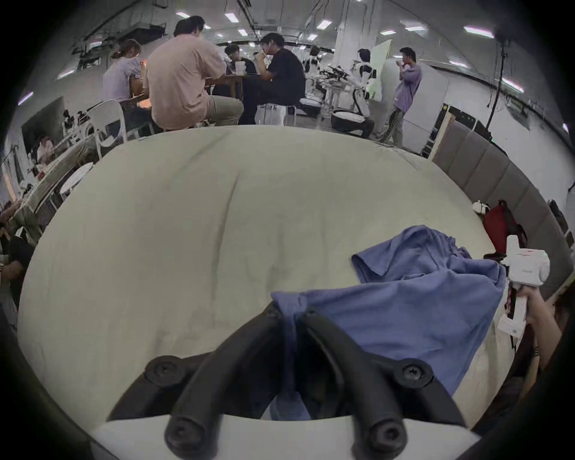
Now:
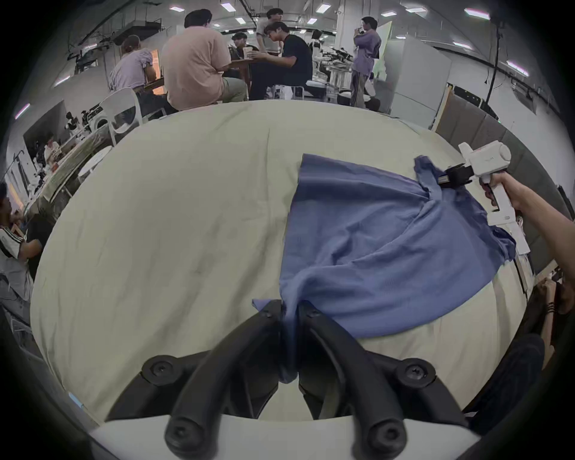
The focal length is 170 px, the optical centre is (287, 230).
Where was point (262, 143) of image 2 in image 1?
[222, 201]
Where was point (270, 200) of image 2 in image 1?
[213, 308]
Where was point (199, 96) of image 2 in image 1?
[184, 114]
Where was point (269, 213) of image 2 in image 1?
[211, 329]
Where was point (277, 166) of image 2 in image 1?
[231, 245]
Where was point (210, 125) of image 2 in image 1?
[177, 162]
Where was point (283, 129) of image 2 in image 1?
[253, 175]
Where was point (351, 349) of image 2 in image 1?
on the gripper
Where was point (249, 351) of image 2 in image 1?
on the gripper
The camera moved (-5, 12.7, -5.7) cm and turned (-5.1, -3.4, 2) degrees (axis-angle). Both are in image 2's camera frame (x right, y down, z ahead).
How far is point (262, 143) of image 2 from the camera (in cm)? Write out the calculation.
Match in image 1: (222, 201)
Lens distortion: too large to triangulate
Depth ≈ 37.0 cm
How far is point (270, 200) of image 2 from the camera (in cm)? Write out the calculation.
Match in image 1: (213, 308)
Lens distortion: too large to triangulate
Depth ≈ 25.3 cm
